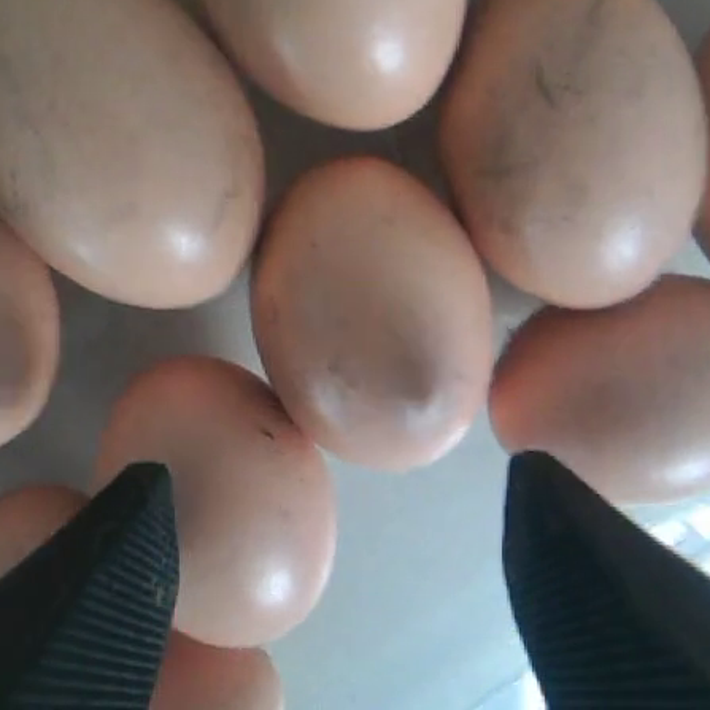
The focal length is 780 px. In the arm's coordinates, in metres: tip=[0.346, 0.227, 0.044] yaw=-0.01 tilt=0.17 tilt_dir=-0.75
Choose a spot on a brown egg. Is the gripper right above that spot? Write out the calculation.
Brown egg: at (575, 137)
Spot straight below the gripper: (324, 452)
Offset right in the picture ≈ 0.037 m
Offset up in the picture ≈ 0.053 m
Picture right, in the arm's axes = (cos(yaw), sin(yaw)) = (cos(-0.01), sin(-0.01)) = (1.000, -0.010)
Picture up, in the arm's axes = (-sin(yaw), cos(yaw)) = (0.010, 1.000)
Move = offset right * picture right + offset up * picture up = 0.037 * (1.000, -0.010) + 0.053 * (0.010, 1.000) = (0.038, 0.053) m
New position = tip + move = (0.346, 0.227) + (0.038, 0.053) = (0.384, 0.280) m
Length of the move = sqrt(0.038^2 + 0.053^2) = 0.065 m
Lined up (within 0.02 m)? 0.065 >= 0.02, so no
